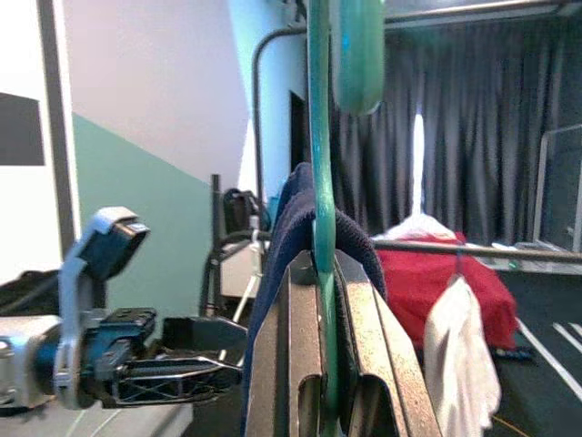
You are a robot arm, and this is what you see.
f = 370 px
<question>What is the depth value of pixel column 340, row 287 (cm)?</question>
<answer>Estimated at 8 centimeters.</answer>
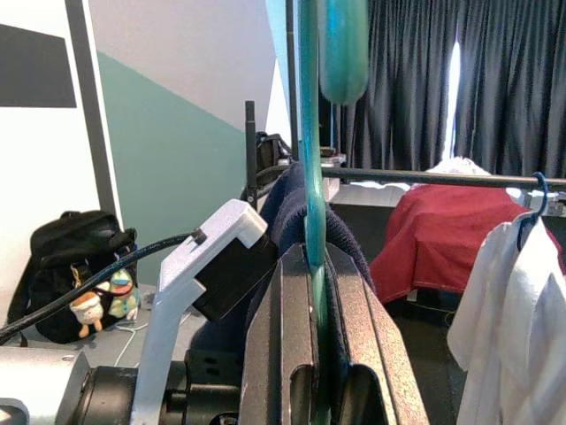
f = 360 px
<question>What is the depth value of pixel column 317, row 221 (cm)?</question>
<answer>Estimated at 9 centimeters.</answer>
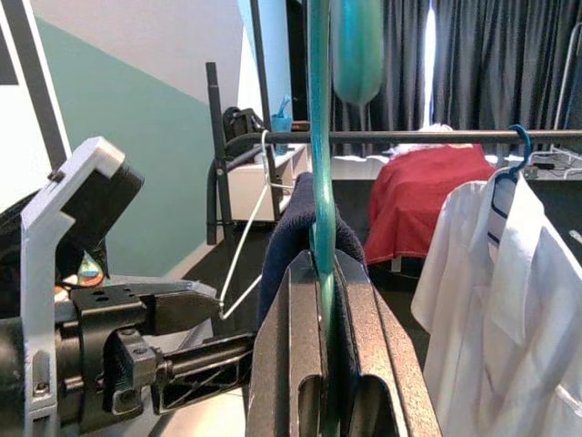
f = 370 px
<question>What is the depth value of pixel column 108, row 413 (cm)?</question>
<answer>Estimated at 15 centimeters.</answer>
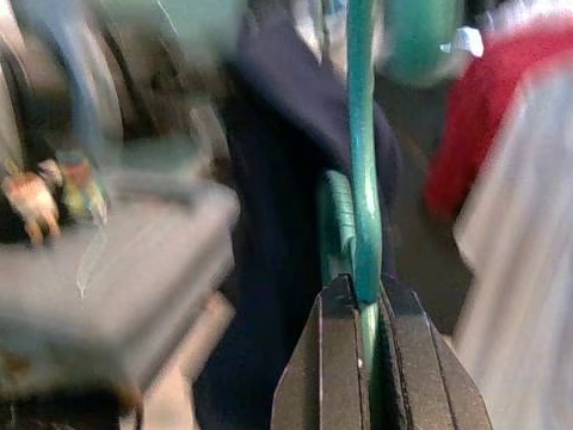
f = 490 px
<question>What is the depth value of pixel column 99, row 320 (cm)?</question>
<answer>Estimated at 82 centimeters.</answer>
